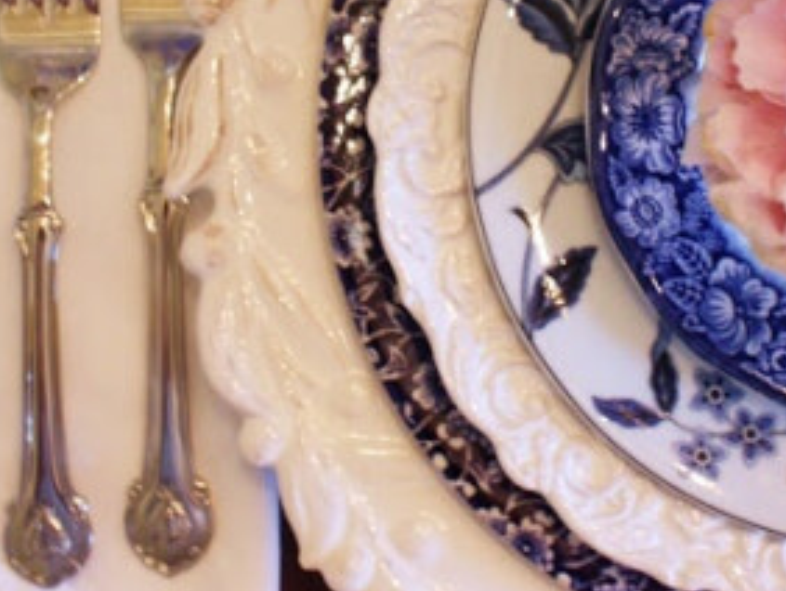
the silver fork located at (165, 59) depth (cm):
58
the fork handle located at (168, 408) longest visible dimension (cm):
9
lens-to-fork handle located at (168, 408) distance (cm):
57
